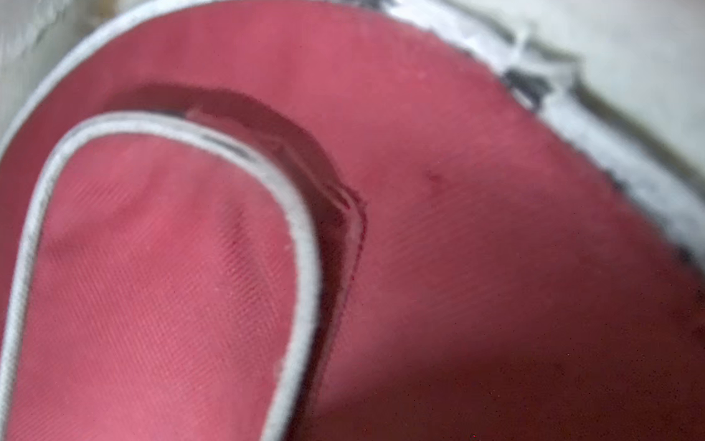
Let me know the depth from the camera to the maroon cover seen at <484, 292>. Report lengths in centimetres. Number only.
8.6
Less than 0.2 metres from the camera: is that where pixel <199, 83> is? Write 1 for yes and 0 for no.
1
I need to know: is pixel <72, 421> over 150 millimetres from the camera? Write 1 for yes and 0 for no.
0
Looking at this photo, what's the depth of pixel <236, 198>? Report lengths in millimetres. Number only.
90
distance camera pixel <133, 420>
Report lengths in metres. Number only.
0.092
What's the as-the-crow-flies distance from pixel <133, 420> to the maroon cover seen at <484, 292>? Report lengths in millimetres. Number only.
85
